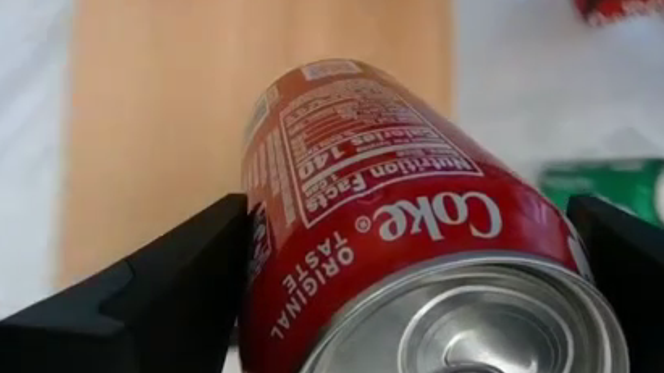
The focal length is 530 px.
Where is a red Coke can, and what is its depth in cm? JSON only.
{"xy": [412, 238], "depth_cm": 7.2}
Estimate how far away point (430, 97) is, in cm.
29.0
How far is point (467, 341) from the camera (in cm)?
7.6
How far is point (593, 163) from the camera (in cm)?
45.6
